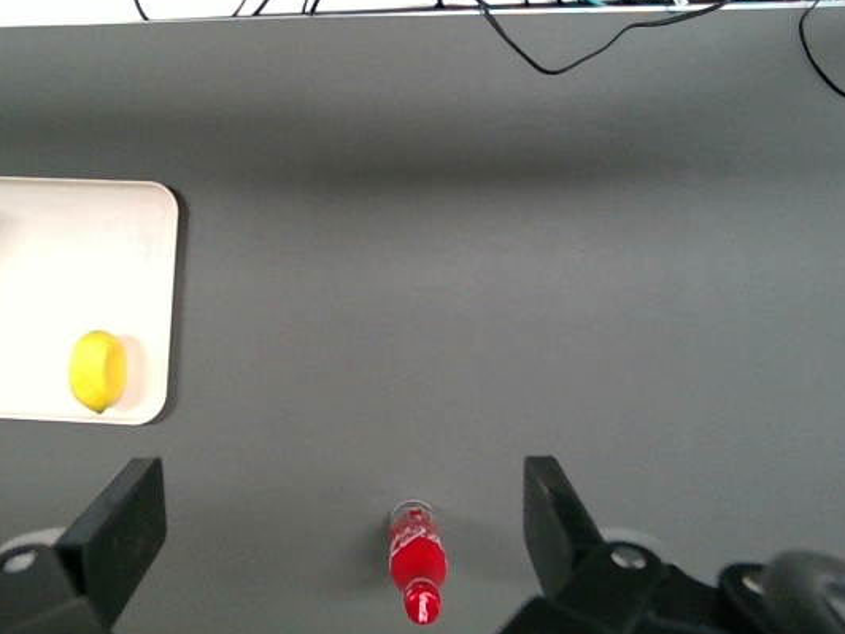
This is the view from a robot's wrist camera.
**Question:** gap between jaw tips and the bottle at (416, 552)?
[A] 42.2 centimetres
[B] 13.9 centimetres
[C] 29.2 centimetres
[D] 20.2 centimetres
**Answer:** A

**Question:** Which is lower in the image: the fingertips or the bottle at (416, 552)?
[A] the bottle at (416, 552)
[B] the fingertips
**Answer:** A

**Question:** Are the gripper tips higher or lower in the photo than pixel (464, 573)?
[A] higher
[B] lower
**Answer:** A

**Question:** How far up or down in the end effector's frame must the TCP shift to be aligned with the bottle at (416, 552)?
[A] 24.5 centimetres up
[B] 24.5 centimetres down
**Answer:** B

